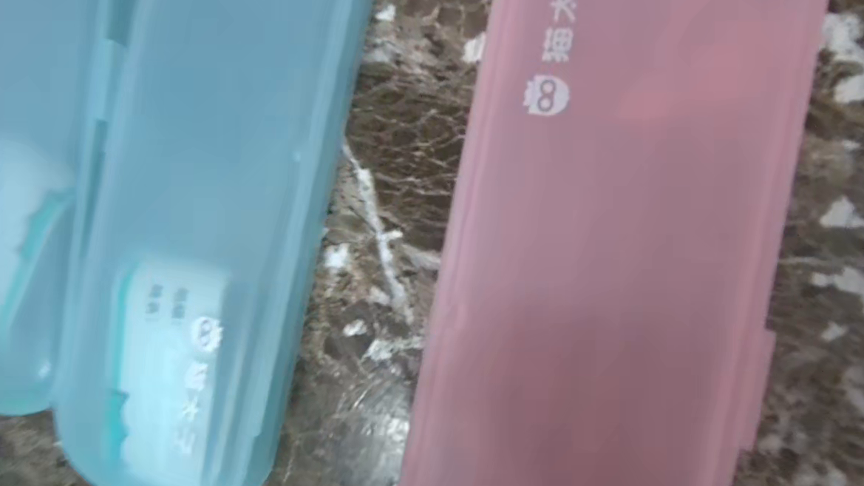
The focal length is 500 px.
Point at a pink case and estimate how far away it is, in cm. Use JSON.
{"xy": [594, 373], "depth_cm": 11.5}
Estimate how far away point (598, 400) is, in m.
0.114
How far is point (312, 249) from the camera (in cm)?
15.2
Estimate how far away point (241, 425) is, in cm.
14.3
